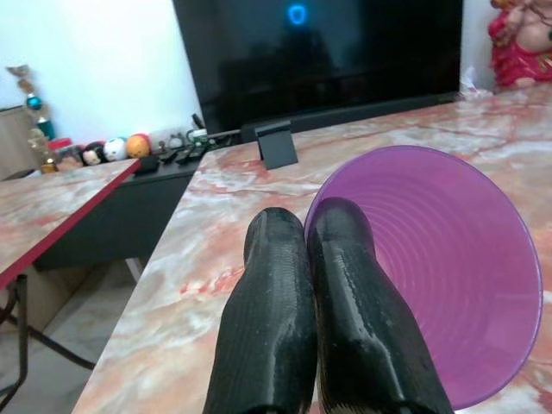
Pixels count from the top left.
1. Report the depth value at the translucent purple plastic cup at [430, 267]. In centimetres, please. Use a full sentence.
The translucent purple plastic cup at [430, 267] sits 13.5 cm from the camera.
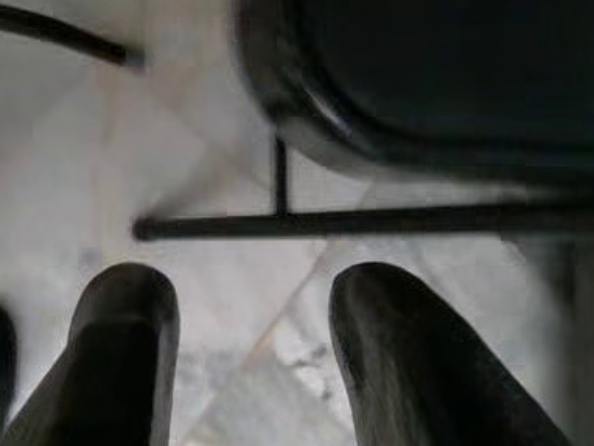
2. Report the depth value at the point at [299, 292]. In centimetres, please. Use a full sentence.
The point at [299, 292] sits 67.6 cm from the camera.
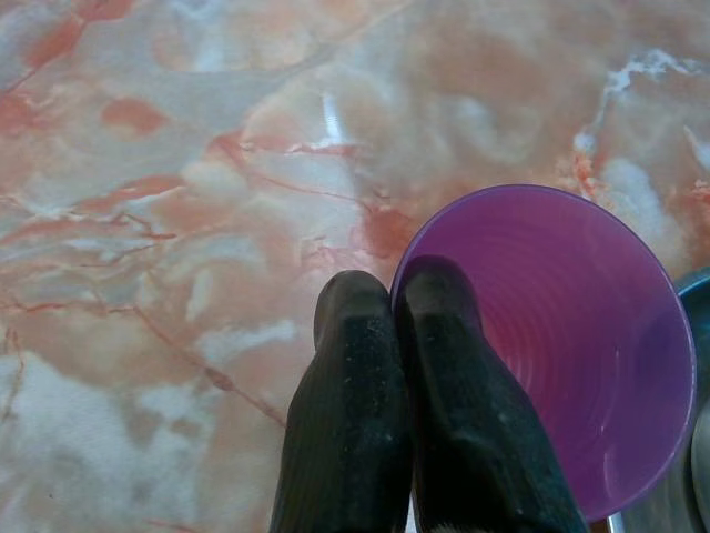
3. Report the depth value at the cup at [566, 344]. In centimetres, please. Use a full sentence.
The cup at [566, 344] sits 13.4 cm from the camera.
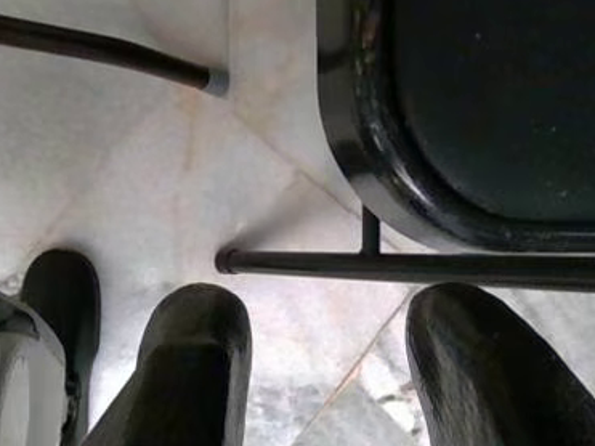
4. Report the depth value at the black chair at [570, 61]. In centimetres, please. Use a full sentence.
The black chair at [570, 61] sits 23.0 cm from the camera.
